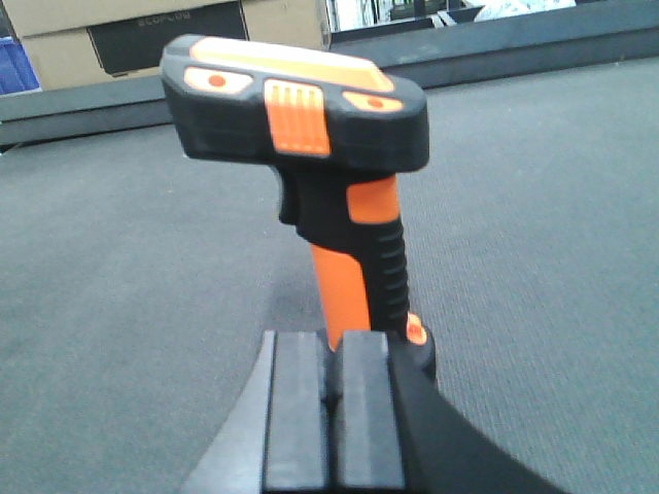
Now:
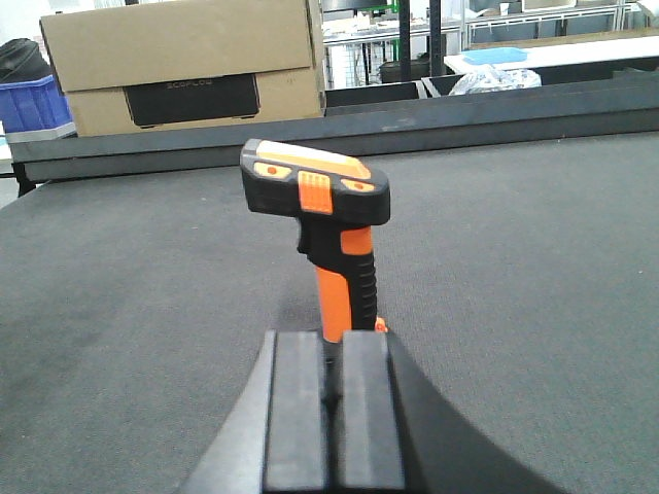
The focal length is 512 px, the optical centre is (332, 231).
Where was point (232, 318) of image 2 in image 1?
[206, 312]
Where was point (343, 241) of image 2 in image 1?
[351, 202]
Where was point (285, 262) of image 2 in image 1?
[280, 232]
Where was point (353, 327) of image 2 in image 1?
[371, 330]
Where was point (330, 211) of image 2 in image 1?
[325, 151]
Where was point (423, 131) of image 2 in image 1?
[448, 61]
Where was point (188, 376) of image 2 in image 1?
[138, 405]
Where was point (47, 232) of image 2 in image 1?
[0, 204]
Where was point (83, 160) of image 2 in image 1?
[50, 118]
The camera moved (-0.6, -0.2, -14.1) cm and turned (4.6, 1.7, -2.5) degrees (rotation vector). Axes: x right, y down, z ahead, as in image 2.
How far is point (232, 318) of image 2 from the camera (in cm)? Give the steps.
Match in image 1: (206, 312)
Lens distortion: small
Corrected for the turn = (206, 312) rotated by (-4.6, -1.7, 2.5) degrees = (183, 349)
Disparity in x = 183 - 232 = -49 px
Pixels from centre = 183 - 332 = -149 px
Depth = (focal length * move right - pixels from centre * move ahead) / disparity = (512 * (-0.6) - (-149) * (-14.1)) / (-49) = (-307.2 - 2100.9) / (-49) = -2408.1 / (-49) = 49.1 cm
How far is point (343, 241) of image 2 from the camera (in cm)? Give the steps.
Match in image 1: (351, 202)
Lens distortion: small
Corrected for the turn = (351, 202) rotated by (-4.6, -1.7, 2.5) degrees = (336, 244)
Disparity in x = 336 - 343 = -7 px, too small to triangulate
Depth ~ 36.4 cm
